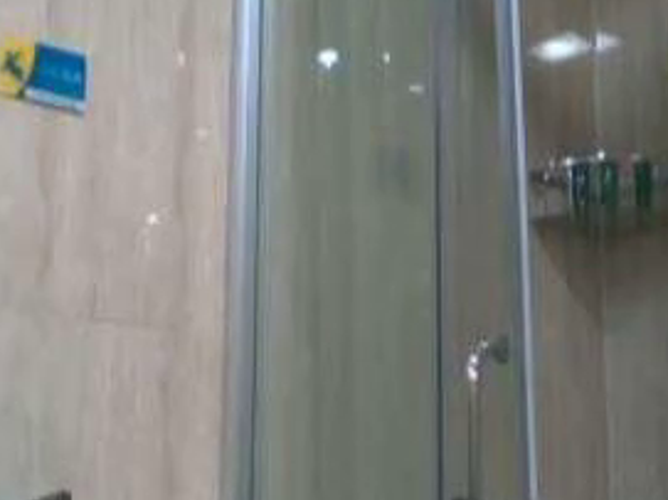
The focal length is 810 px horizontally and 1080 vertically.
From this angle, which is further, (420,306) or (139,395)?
(139,395)

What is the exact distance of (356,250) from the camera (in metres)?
1.01

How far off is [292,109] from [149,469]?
17.20 inches

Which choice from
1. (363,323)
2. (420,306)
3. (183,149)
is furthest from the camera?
(183,149)

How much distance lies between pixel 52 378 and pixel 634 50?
4.082 feet

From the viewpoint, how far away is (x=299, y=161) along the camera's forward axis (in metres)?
1.15

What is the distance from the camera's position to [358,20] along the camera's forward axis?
3.477 ft

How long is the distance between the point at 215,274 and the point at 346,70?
282 mm

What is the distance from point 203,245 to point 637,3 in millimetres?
1023

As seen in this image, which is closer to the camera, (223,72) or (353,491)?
(353,491)

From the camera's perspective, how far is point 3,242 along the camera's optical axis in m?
0.96

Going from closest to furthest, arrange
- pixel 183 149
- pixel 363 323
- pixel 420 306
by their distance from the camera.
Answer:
pixel 420 306 → pixel 363 323 → pixel 183 149

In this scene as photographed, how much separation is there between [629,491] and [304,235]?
0.83 m

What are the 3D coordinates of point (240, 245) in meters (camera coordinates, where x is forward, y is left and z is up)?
(1.139, 0.140, 0.005)

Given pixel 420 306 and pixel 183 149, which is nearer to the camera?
pixel 420 306

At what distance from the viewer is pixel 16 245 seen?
3.189 ft

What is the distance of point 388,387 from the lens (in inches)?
36.10

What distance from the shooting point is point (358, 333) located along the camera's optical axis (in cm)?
97.6

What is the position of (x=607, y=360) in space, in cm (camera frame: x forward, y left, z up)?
(164.7, -52.3, -16.3)

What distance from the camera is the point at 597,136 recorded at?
1.71 metres

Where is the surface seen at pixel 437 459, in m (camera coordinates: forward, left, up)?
(0.833, -0.100, -0.160)

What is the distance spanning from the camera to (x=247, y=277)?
3.712 feet

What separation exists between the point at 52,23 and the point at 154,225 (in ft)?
0.81
